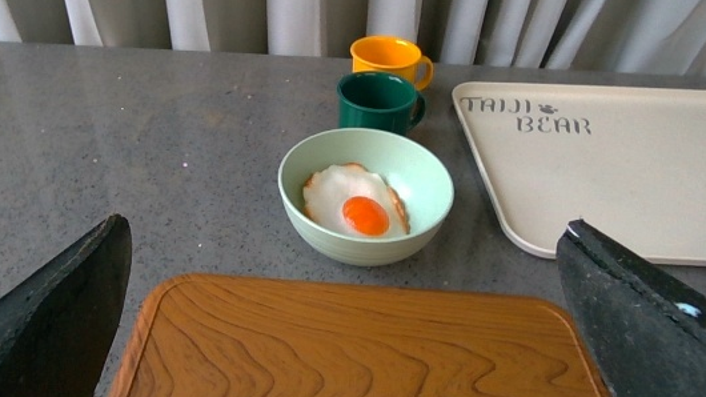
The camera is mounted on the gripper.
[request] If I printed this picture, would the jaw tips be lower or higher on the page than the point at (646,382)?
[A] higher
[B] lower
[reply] [A]
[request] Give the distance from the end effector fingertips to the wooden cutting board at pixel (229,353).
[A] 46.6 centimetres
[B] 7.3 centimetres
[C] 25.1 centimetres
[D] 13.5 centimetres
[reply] [C]
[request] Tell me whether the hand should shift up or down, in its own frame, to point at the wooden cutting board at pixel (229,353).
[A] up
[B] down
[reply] [B]
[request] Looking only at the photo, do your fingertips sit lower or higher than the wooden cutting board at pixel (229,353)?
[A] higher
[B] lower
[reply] [A]
